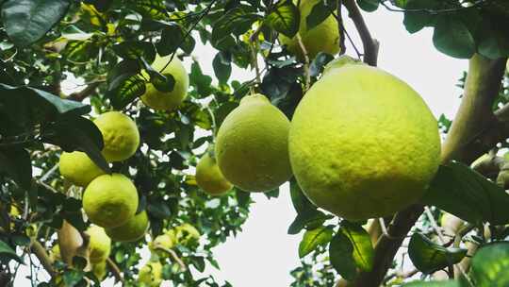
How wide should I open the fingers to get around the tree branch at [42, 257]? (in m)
0.026 metres
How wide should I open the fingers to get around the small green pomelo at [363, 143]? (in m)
0.155 metres
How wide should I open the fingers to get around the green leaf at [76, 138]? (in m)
0.044 metres
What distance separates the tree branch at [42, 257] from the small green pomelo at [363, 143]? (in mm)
1394 millimetres
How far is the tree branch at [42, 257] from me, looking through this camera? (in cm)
199.4 centimetres
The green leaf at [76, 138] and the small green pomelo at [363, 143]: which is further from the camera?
The green leaf
